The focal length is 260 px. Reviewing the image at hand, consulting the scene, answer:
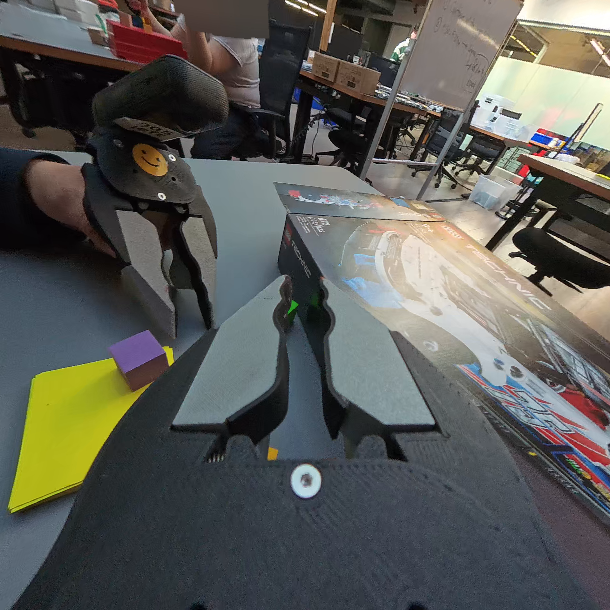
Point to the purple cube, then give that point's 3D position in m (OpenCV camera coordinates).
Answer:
(138, 359), at (-0.107, 0.035, 0.165)

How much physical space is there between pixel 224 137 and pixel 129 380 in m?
1.65

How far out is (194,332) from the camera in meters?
0.23

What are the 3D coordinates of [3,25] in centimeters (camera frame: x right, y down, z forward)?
(-118.8, -110.4, 101.0)

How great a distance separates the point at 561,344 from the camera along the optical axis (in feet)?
0.75

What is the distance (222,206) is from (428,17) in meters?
2.00

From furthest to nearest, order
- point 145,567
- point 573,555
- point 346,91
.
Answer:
point 346,91
point 573,555
point 145,567

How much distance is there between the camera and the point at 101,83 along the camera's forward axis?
119.8cm

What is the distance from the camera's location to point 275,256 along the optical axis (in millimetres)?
342

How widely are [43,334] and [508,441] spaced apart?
325mm

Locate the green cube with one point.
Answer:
(290,310)

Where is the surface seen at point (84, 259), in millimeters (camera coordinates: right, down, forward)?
(-222, -46, 258)

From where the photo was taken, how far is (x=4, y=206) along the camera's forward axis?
221 millimetres

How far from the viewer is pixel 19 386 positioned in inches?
6.61

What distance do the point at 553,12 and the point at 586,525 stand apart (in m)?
8.63

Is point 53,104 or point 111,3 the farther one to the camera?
point 111,3

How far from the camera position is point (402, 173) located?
149.39 inches

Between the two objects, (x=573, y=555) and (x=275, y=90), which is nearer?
(x=573, y=555)

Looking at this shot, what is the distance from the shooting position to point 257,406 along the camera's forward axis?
0.07 m
